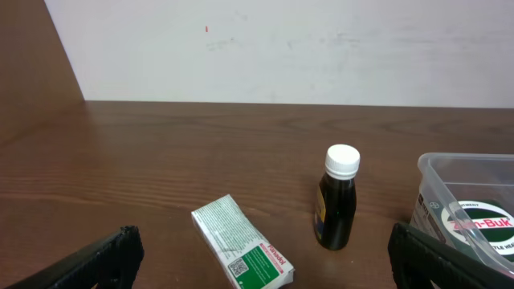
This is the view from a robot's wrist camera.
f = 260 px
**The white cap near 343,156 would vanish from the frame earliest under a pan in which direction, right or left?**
left

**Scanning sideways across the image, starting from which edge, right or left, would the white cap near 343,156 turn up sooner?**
right

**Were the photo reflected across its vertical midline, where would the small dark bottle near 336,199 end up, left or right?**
left

